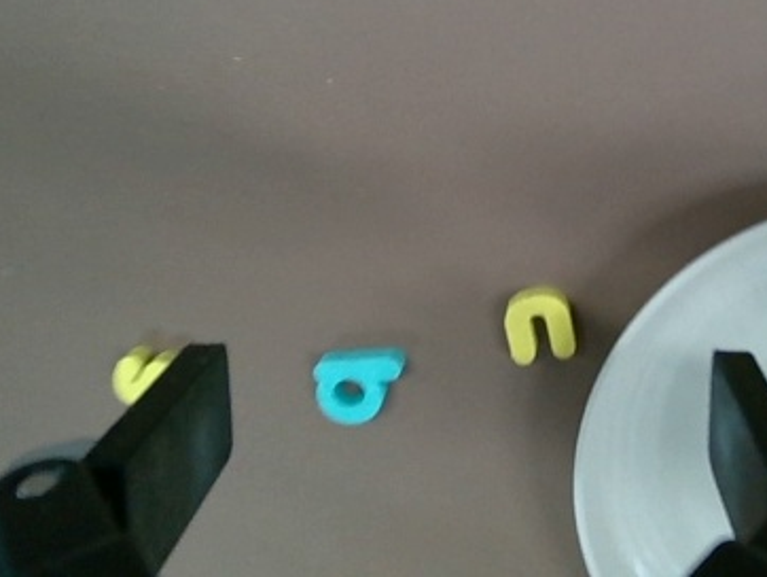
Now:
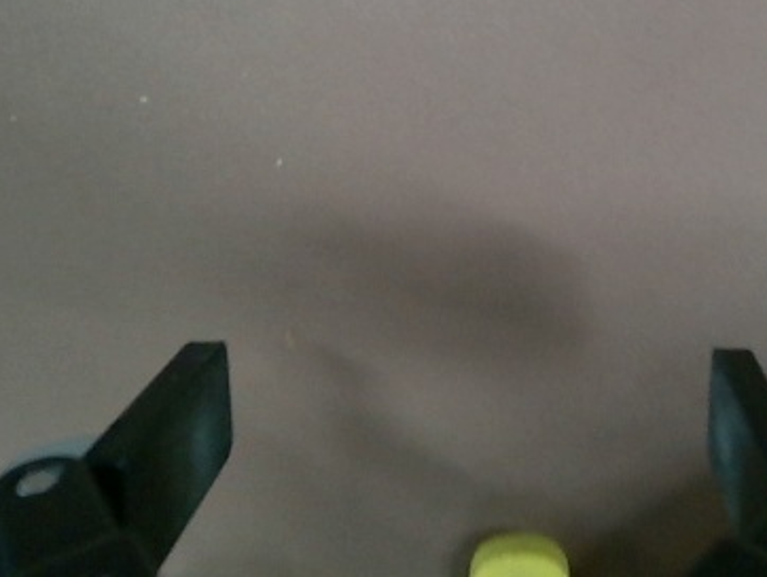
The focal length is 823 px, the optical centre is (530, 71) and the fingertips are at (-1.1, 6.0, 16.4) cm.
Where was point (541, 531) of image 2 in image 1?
[549, 282]
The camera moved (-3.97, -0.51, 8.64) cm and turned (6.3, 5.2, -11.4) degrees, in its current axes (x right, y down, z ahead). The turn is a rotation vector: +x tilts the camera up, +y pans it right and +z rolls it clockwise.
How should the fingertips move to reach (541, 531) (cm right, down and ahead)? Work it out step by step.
Match in image 1: (549, 282)
Lens distortion: small
Corrected for the turn = (549, 282) rotated by (-6.3, -5.2, 11.4) degrees = (421, 374)
Disparity in y = 374 - 531 = -157 px
Pixels from centre = 374 - 71 = 303 px
Depth = (focal length * move down - pixels from centre * move ahead) / disparity = (823 * (-0.51) - 303 * 8.64) / (-157) = (-419.73 - 2617.92) / (-157) = -3037.65 / (-157) = 19.3 cm
Right of the camera ≈ 0.2 cm
Down from the camera ≈ 10.9 cm
Offset = (right, down, depth) - fingertips = (0.2, 10.9, 19.3) - (-1.1, 6.0, 16.4) = (1.3, 4.9, 2.9) cm
Would the fingertips close on that exact spot? no
